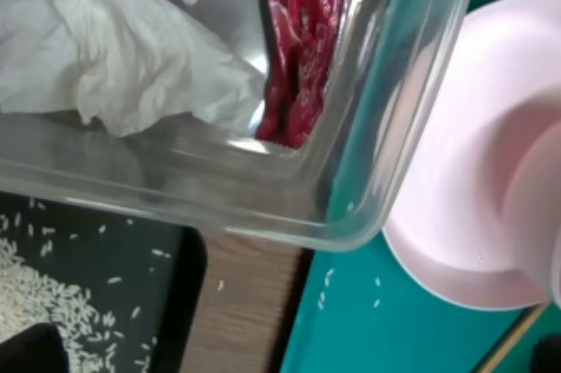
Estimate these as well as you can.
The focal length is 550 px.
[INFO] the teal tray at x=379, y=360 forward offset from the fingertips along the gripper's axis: 18.3 cm
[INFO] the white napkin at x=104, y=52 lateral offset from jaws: left: 8.6 cm
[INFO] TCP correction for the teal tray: right: 5.0 cm, down: 19.3 cm
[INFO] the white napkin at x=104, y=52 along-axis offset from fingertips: 16.6 cm
